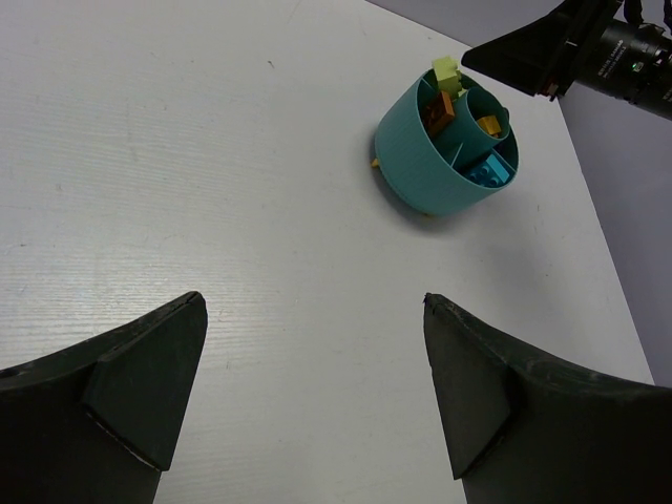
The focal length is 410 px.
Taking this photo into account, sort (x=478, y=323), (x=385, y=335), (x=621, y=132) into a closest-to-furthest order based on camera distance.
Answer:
(x=478, y=323), (x=385, y=335), (x=621, y=132)

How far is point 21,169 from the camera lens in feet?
1.014

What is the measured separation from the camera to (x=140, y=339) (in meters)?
0.099

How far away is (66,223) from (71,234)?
0.010m

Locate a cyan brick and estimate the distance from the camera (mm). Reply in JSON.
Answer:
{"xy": [485, 171], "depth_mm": 443}

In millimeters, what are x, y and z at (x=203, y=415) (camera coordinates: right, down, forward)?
(-95, 122, 313)

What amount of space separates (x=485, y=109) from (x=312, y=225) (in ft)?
0.748

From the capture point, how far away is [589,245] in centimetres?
66.0

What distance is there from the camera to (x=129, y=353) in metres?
0.094

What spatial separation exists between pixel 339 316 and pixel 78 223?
236 millimetres

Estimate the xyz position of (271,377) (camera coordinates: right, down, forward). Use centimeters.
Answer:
(-4.8, 10.3, 34.8)

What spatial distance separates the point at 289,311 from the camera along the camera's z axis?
1.230 ft

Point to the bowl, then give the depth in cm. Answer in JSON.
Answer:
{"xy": [420, 158], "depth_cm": 41.9}

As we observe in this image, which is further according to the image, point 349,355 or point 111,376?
point 349,355

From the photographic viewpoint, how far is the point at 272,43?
47.3 centimetres

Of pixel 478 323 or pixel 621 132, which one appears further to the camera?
pixel 621 132

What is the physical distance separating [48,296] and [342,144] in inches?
12.72

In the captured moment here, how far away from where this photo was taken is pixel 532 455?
6.9cm

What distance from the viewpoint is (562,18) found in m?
0.348
